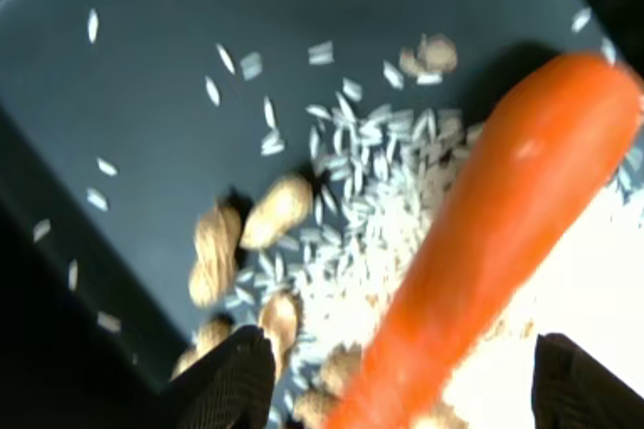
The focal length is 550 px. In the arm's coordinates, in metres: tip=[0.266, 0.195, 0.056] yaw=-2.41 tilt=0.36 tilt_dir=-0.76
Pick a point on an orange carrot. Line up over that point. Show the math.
Orange carrot: pixel (564, 123)
Spot straight below the gripper: (405, 265)
Offset right in the image ≈ 0.034 m
Offset up in the image ≈ 0.041 m
Image right, in the arm's axes = (cos(yaw), sin(yaw)) = (cos(-2.41), sin(-2.41)) = (-0.744, -0.668)
Image up, in the arm's axes = (-sin(yaw), cos(yaw)) = (0.668, -0.744)
Move = offset right × image right + offset up × image up = 0.034 × (-0.744, -0.668) + 0.041 × (0.668, -0.744) = (0.002, -0.053) m
Goal = tip + move = (0.266, 0.195) + (0.002, -0.053) = (0.268, 0.142) m
Distance to move = √(0.002² + (-0.053)²) = 0.053 m
Already lined up (within 0.02 m)? 0.053 ≥ 0.02, so no
